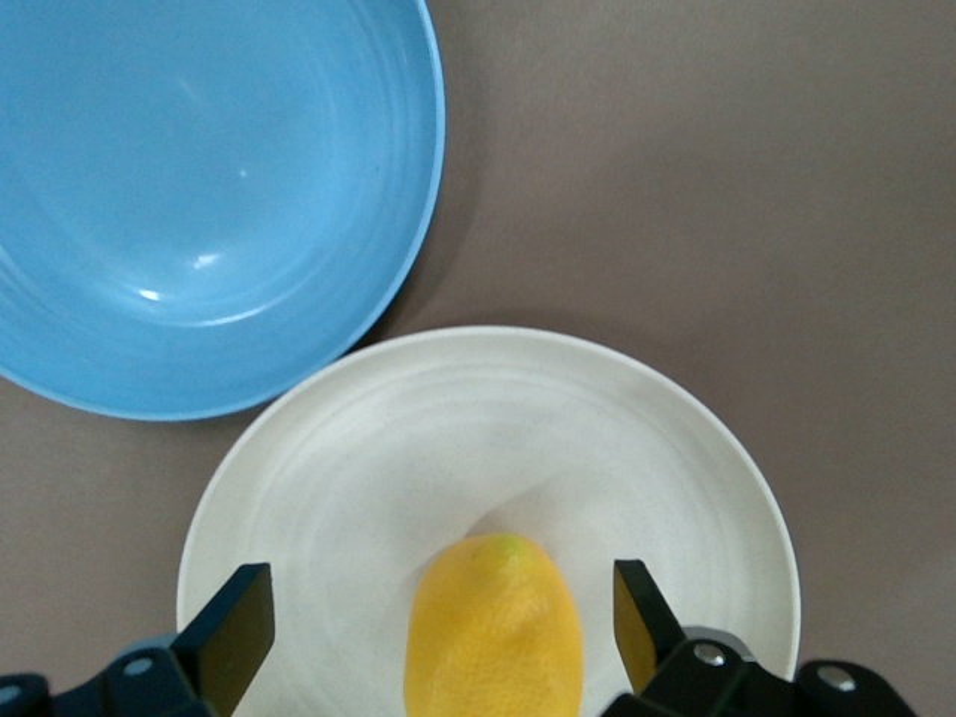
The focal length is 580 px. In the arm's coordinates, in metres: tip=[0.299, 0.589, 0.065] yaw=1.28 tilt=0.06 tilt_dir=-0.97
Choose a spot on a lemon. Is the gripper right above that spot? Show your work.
Lemon: pixel (493, 629)
Where the gripper would land: (457, 493)
Offset right in the picture ≈ 0.014 m
Offset up in the picture ≈ -0.025 m
Picture right, in the arm's axes = (cos(yaw), sin(yaw)) = (cos(1.28), sin(1.28)) = (0.287, 0.958)
Picture up, in the arm's axes = (-sin(yaw), cos(yaw)) = (-0.958, 0.287)
Move = offset right × picture right + offset up × picture up = 0.014 × (0.287, 0.958) + (-0.025) × (-0.958, 0.287) = (0.028, 0.006) m
Goal = tip + move = (0.299, 0.589) + (0.028, 0.006) = (0.327, 0.595) m
Length of the move = √(0.028² + 0.006²) = 0.029 m
Lined up (within 0.02 m)? 0.029 ≥ 0.02, so no
